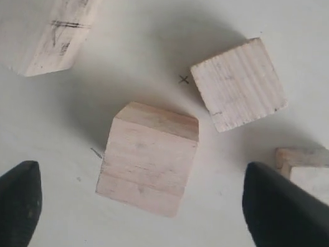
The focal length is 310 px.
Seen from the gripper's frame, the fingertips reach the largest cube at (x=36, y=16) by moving 6 cm to the left, 5 cm up and 10 cm forward.
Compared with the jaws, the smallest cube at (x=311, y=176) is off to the right.
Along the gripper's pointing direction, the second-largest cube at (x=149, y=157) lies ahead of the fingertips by 8 cm.
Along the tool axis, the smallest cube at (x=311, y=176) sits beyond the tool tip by 8 cm.
